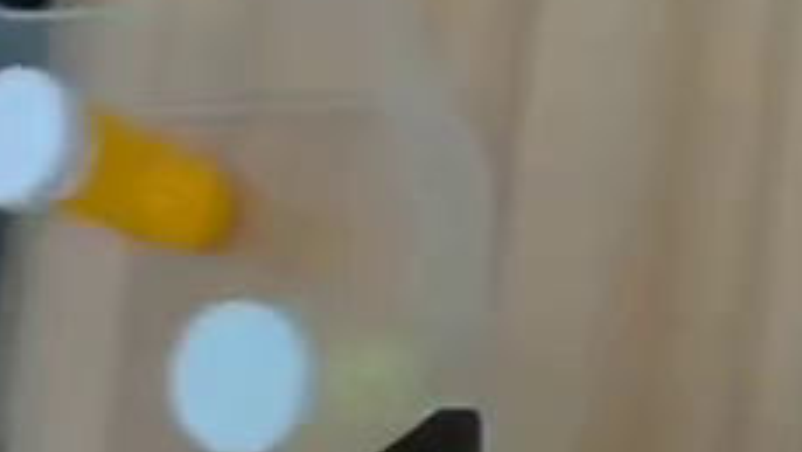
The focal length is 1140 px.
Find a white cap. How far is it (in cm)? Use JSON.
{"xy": [19, 117], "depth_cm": 19.7}
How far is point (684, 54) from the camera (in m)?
0.236
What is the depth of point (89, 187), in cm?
21.3
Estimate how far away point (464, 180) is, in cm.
24.5
